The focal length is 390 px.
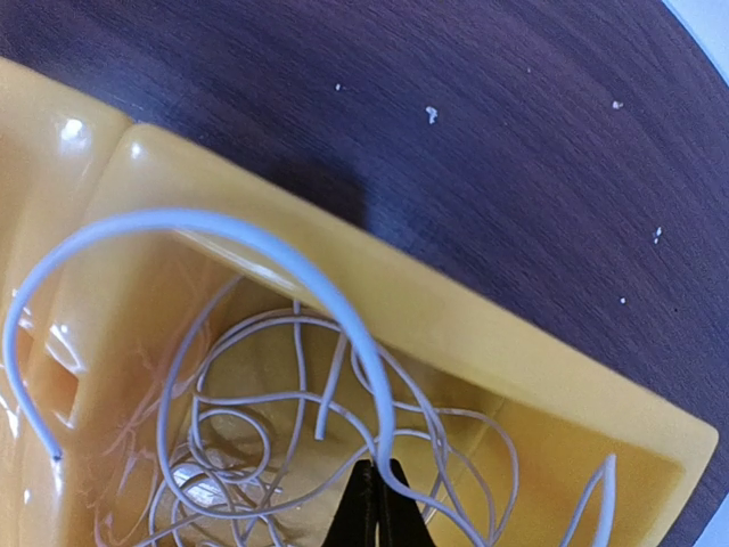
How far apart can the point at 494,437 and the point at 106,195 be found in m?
0.128

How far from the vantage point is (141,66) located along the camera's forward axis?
107mm

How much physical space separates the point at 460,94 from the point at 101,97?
12.9 cm

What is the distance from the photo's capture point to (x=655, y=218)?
0.138m

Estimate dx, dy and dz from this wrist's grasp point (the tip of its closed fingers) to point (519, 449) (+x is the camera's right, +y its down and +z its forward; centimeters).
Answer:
(4.4, 0.0, 1.2)

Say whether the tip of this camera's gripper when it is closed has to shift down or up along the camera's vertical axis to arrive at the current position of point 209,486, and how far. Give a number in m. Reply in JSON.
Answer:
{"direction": "down", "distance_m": 0.022}

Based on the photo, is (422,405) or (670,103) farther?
(670,103)

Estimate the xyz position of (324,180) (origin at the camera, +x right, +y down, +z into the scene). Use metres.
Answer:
(-0.014, -0.028, 0.118)

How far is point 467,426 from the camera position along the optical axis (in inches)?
4.93

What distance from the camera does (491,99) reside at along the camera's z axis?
0.409 feet

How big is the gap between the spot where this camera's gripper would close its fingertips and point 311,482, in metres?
0.042

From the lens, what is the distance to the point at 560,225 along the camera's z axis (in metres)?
0.131

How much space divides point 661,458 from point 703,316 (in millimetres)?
145

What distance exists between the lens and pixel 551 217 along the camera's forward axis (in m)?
0.130

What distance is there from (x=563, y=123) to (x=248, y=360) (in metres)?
0.142

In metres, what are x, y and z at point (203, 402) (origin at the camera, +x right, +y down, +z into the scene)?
(-0.054, 0.043, 0.114)

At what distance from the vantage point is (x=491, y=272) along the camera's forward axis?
12.7 cm

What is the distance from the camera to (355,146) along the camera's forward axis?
0.119m

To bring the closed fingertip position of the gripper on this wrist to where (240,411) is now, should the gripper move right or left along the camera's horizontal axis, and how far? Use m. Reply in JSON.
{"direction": "left", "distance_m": 0.044}

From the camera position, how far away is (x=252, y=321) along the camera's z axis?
114 mm

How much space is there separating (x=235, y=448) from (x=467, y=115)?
13.9cm

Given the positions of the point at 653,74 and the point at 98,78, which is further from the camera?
the point at 653,74

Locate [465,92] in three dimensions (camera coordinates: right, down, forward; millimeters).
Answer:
(33, -63, 123)

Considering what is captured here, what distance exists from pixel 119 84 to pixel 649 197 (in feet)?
0.712
